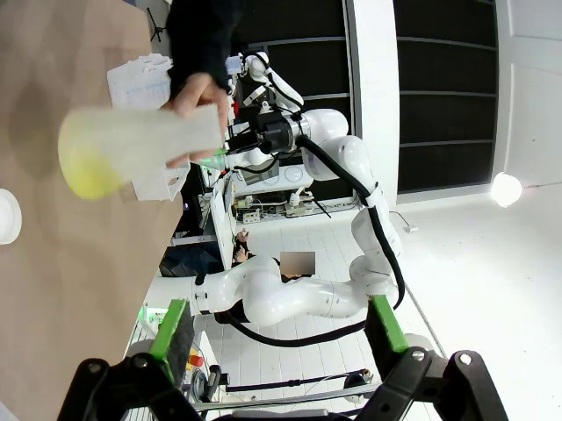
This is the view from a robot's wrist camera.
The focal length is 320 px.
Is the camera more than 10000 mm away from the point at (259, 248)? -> no
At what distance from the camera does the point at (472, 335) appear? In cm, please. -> approximately 243.9 cm
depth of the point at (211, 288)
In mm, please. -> approximately 825 mm
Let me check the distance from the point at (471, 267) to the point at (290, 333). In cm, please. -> approximately 225.6 cm
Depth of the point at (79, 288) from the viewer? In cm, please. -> approximately 35.3 cm
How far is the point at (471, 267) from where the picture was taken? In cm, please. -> approximately 324.9 cm
